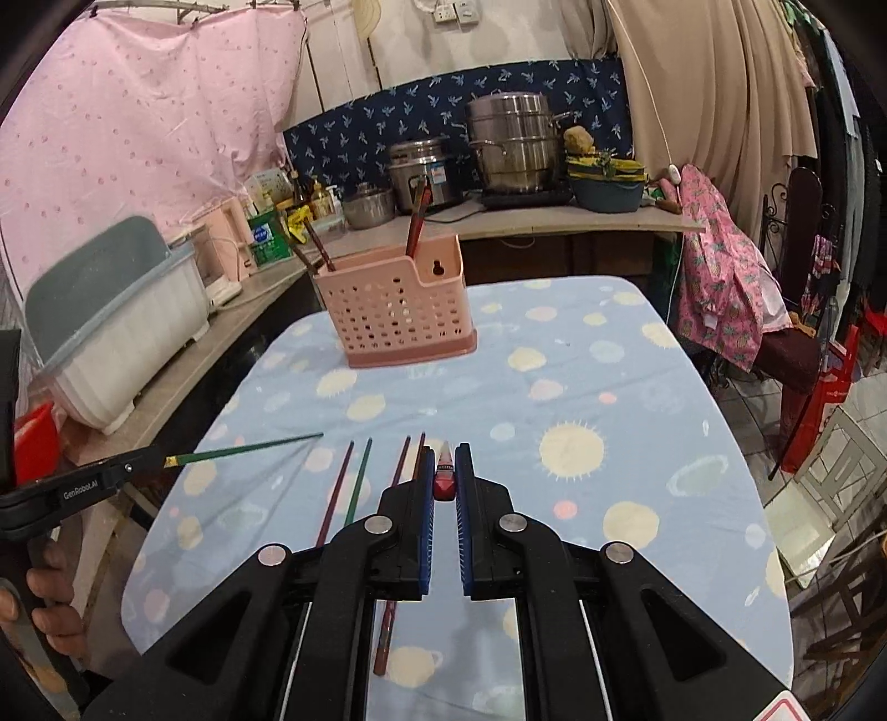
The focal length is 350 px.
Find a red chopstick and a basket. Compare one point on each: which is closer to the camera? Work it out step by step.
Red chopstick: pixel (386, 629), depth ≈ 19.9 cm
Basket: pixel (395, 309), depth ≈ 41.8 cm
Depths: 19.9 < 41.8
Closer to the camera: red chopstick
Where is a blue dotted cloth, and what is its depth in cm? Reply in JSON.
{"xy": [577, 404], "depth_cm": 33.9}
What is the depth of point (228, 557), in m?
0.262
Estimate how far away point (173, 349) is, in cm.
50.3
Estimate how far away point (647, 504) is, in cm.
23.4
